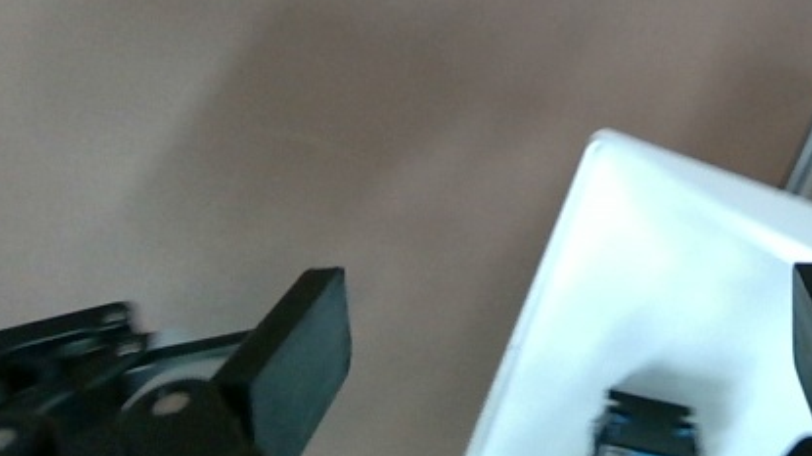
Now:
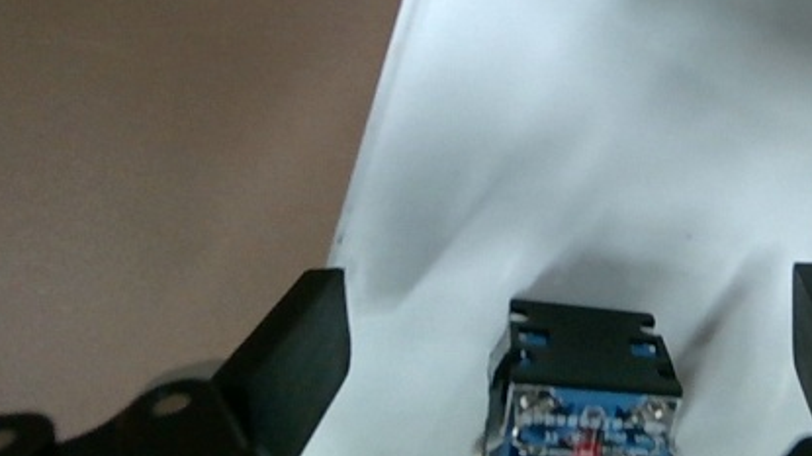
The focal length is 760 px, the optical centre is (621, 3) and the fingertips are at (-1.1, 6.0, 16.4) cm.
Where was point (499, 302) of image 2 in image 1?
[599, 392]
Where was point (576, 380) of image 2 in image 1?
[643, 447]
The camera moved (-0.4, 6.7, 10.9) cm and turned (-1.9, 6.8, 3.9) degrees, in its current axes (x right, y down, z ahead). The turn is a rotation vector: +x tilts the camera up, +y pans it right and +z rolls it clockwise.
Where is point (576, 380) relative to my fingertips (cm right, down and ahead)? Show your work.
Match in image 1: (643, 447)
Lens distortion: small, but the parallax is too slight for a reliable depth
Estimated depth ≈ 14.1 cm
Right of the camera = (x - centre x) · depth / focal length = (576 - 621) · 14.1 / 760 = -0.8 cm
Down from the camera = (y - centre y) · depth / focal length = (380 - 3) · 14.1 / 760 = 7.0 cm
Offset = (right, down, depth) - fingertips = (-0.8, 7.0, 14.1) - (-1.1, 6.0, 16.4) = (0.3, 1.0, -2.3) cm
Between the fingers? yes
